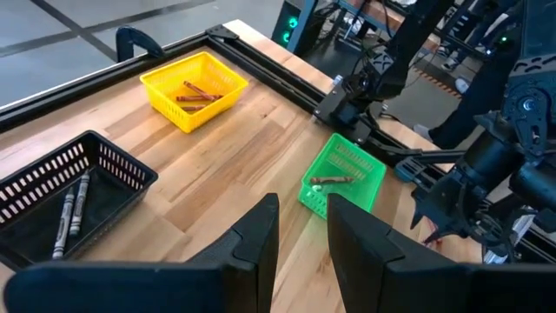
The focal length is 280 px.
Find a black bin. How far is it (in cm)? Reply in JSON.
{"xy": [33, 189], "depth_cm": 31.9}
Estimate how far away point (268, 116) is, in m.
0.575
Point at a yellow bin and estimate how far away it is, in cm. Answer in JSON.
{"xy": [200, 69], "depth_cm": 55.2}
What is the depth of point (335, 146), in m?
0.526
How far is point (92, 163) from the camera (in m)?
0.377
